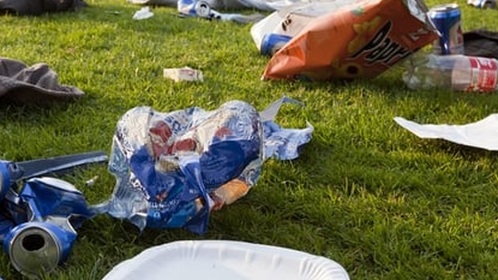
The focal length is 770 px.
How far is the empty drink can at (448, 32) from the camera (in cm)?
374.2
